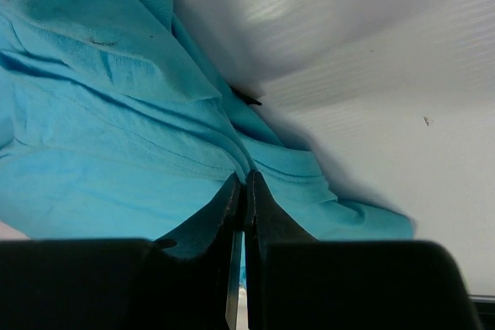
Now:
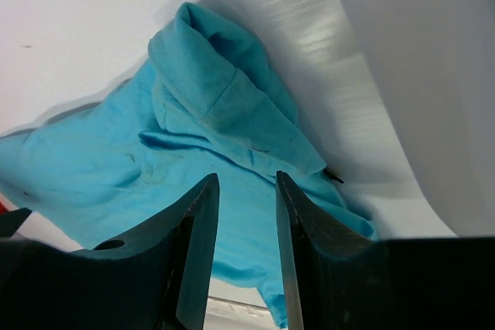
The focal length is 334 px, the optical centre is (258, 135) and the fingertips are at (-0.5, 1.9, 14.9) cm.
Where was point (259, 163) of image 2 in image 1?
[118, 76]
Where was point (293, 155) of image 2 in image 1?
[154, 53]
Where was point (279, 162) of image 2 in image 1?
[137, 63]
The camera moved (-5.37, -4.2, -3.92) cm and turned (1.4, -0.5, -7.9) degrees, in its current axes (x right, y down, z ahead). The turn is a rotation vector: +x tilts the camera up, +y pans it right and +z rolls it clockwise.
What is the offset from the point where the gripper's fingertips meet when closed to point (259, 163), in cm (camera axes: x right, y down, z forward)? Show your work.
Match in image 1: (118, 76)
Lens distortion: small
Corrected for the turn = (118, 76) rotated by (-1.4, 0.5, 7.9) degrees = (131, 66)
Disparity in x = 131 − 259 = -128 px
Pixels from centre = 131 − 258 = -127 px
Depth = (focal length × move right − pixels from centre × move ahead) ÷ disparity = (334 × (-5.37) − (-127) × (-3.92)) ÷ (-128) = (-1793.58 − 497.84) ÷ (-128) = -2291.42 ÷ (-128) = 17.9 cm
Right of the camera = (x − centre x) × depth ÷ focal length = (259 − 258) × 17.9 ÷ 334 = 0.1 cm
Down from the camera = (y − centre y) × depth ÷ focal length = (163 − 135) × 17.9 ÷ 334 = 1.5 cm
From the fingertips = (right, down, depth) − fingertips = (0.1, 1.5, 17.9) − (-0.5, 1.9, 14.9) = (0.6, -0.4, 3.0) cm
If I closed now, would that point be between the fingertips? no
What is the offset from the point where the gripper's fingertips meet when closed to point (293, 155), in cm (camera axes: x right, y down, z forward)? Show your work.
Match in image 1: (154, 53)
Lens distortion: small
Corrected for the turn = (154, 53) rotated by (-1.4, 0.5, 7.9) degrees = (169, 49)
Disparity in x = 169 − 293 = -124 px
Pixels from centre = 169 − 258 = -89 px
Depth = (focal length × move right − pixels from centre × move ahead) ÷ disparity = (334 × (-5.37) − (-89) × (-3.92)) ÷ (-124) = (-1793.58 − 348.88) ÷ (-124) = -2142.46 ÷ (-124) = 17.3 cm
Right of the camera = (x − centre x) × depth ÷ focal length = (293 − 258) × 17.3 ÷ 334 = 1.8 cm
Down from the camera = (y − centre y) × depth ÷ focal length = (155 − 135) × 17.3 ÷ 334 = 1.0 cm
From the fingertips = (right, down, depth) − fingertips = (1.8, 1.0, 17.3) − (-0.5, 1.9, 14.9) = (2.3, -0.9, 2.4) cm
If I closed now, would that point be between the fingertips? no
